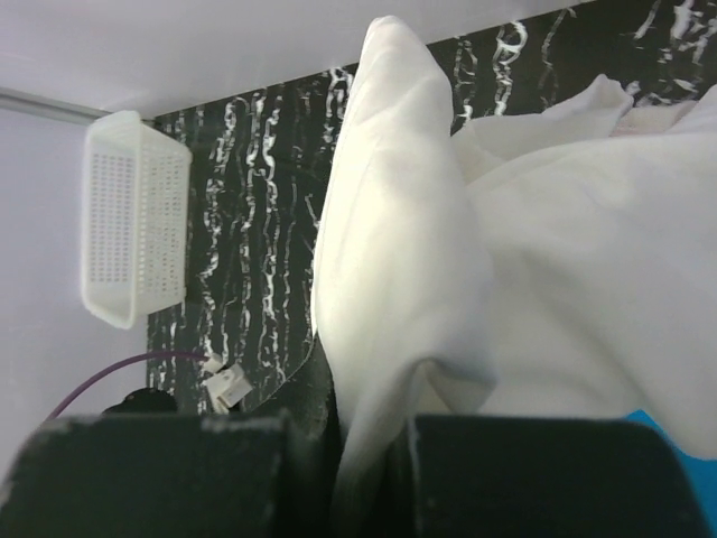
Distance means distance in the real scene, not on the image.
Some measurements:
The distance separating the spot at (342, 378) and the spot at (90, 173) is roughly 93.0 cm.
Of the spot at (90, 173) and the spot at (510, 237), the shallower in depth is the spot at (510, 237).
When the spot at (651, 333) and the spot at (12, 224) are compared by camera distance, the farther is the spot at (12, 224).
